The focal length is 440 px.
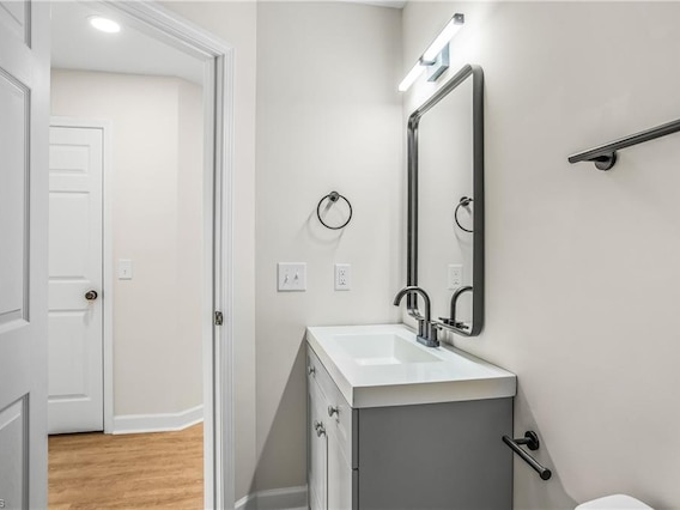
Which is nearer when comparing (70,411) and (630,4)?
(630,4)

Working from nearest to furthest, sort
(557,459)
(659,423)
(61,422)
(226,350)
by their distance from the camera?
(659,423), (557,459), (226,350), (61,422)

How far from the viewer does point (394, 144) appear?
217 centimetres

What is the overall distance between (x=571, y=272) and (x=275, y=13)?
1.76m

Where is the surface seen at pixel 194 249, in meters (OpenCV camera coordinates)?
(-1.06, -0.04, 3.18)

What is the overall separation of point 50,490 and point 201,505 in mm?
834

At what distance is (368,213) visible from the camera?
215cm

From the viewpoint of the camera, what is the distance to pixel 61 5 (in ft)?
7.29

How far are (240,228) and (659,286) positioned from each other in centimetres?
152

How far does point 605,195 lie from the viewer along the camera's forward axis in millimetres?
959

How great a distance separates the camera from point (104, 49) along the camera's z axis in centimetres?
267

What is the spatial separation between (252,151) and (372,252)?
74cm

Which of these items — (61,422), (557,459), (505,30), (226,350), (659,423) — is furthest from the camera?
(61,422)

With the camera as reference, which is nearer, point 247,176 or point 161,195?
point 247,176

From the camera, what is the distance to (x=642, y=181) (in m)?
0.87

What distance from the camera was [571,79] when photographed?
1060 millimetres

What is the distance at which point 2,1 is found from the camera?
1.01m

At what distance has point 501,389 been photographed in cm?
126

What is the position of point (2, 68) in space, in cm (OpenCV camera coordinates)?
(-78, -43, 100)

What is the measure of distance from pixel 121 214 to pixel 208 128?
1526mm

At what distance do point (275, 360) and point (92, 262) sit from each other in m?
1.73

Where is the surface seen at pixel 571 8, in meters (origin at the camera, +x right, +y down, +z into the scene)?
(0.56, -0.59, 1.06)

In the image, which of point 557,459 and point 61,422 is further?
point 61,422
